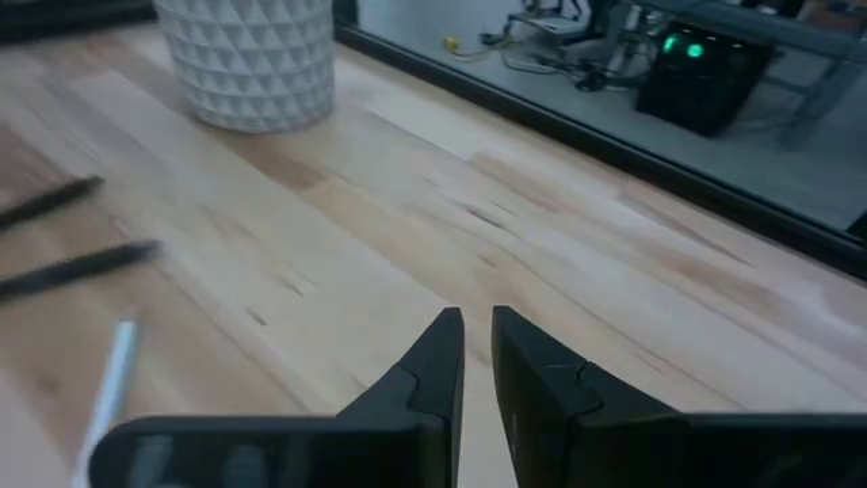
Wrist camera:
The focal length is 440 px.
In the wrist view, the vertical jog that puts the tool tip in line with the patterned pot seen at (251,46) is eight centimetres up.
Getting the TCP in line with the white pencil takes sixteen centimetres left and seven centimetres down.
The arm's lateral step to align the jaws with the patterned pot is fifteen centimetres left.
